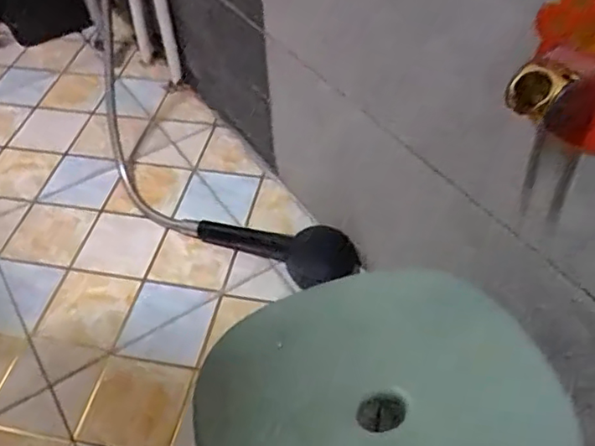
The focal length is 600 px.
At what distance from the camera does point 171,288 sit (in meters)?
0.78

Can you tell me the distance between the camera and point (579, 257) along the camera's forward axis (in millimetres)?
451

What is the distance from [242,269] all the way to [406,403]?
1.322ft

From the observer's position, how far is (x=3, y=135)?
98.0 cm

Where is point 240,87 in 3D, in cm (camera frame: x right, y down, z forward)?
(-8.4, -19.9, 88.3)

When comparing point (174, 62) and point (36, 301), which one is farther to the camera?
point (174, 62)

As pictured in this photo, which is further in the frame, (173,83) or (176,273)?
(173,83)

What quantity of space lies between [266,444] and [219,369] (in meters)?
0.07

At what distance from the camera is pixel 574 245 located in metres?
0.45

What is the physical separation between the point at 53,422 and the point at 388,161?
461 millimetres

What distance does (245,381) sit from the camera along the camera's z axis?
443mm

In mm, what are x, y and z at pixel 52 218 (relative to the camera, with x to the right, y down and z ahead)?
(-351, -7, 861)

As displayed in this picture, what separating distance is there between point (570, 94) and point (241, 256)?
508mm

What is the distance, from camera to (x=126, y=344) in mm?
727

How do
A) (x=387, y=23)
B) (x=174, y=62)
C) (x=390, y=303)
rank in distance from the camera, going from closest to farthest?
(x=390, y=303), (x=387, y=23), (x=174, y=62)

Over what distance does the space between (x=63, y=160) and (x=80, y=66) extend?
27.3cm

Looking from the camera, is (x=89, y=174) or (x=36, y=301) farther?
(x=89, y=174)

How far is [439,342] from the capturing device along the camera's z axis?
1.504 ft

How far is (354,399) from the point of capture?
43.3 cm

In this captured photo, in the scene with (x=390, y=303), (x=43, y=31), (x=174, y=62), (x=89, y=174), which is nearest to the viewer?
(x=390, y=303)

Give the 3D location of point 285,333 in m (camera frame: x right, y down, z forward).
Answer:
(-0.010, 0.087, 0.474)

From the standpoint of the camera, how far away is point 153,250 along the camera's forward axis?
0.82 metres

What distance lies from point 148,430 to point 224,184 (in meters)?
0.37
